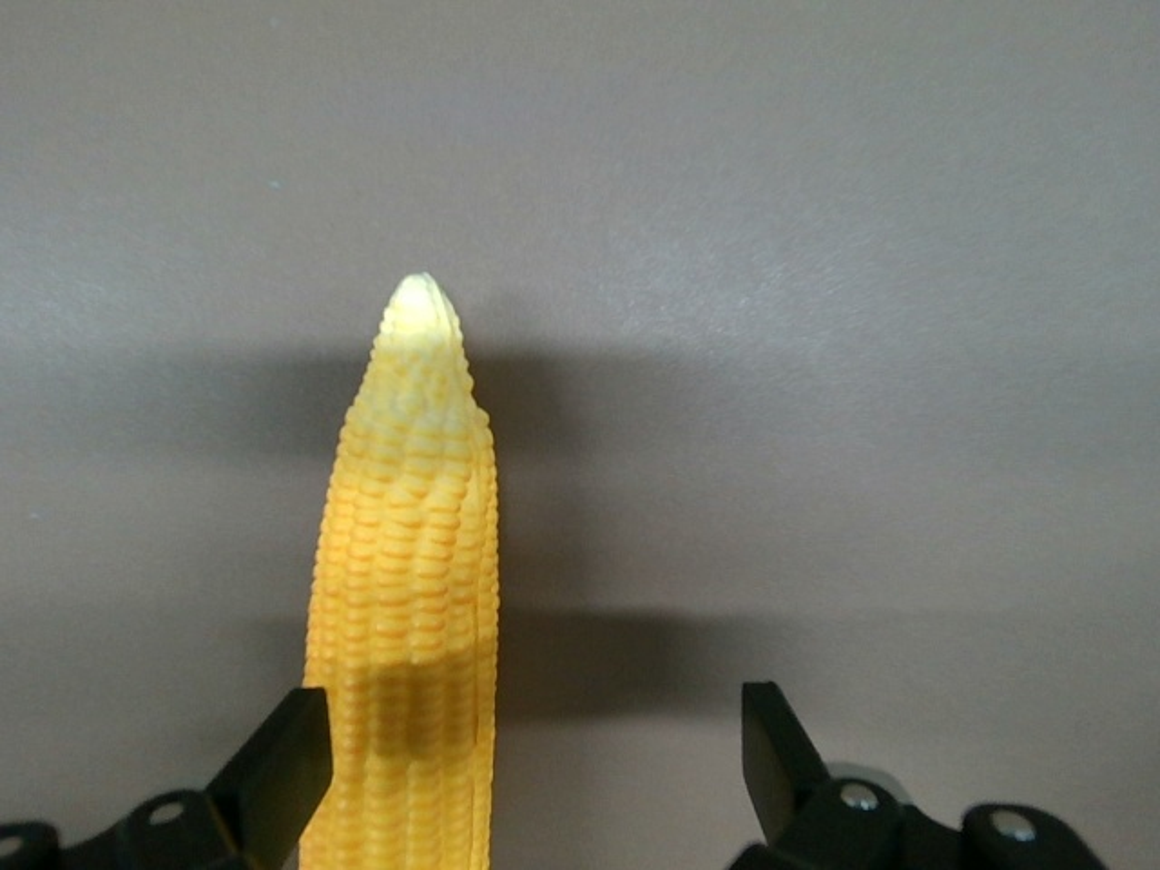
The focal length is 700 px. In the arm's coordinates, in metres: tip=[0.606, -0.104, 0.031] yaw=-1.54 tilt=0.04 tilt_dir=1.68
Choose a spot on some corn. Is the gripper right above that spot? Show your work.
Corn: pixel (408, 600)
Spot straight below the gripper: (548, 639)
Error right in the picture ~ -0.028 m
Error up in the picture ~ 0.024 m
Picture right, in the arm's axes = (cos(yaw), sin(yaw)) = (cos(-1.54), sin(-1.54)) = (0.031, -1.000)
Picture up, in the arm's axes = (-sin(yaw), cos(yaw)) = (1.000, 0.031)
Move = error right * picture right + error up * picture up = -0.028 * (0.031, -1.000) + 0.024 * (1.000, 0.031) = (0.023, 0.029) m
Target = tip + move = (0.606, -0.104) + (0.023, 0.029) = (0.629, -0.075) m
Length of the move = sqrt(0.023**2 + 0.029**2) = 0.037 m
Lined up (within 0.02 m)? 0.037 >= 0.02, so no
